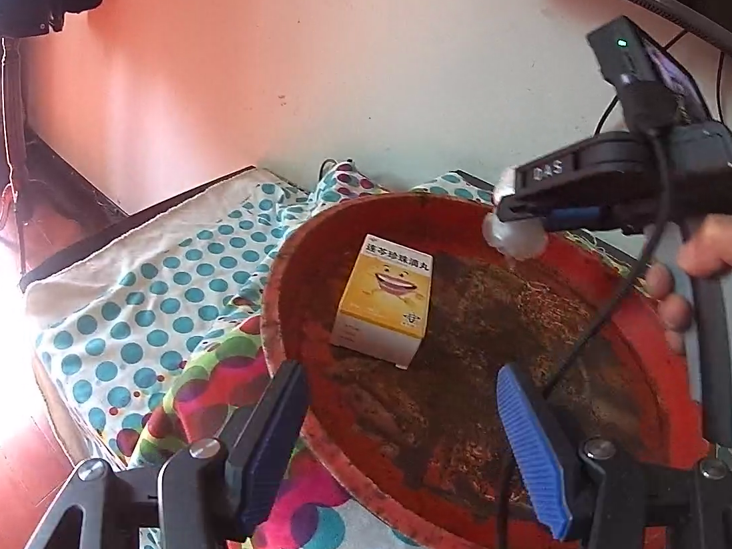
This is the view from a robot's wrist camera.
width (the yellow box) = 5 centimeters
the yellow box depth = 25 centimeters
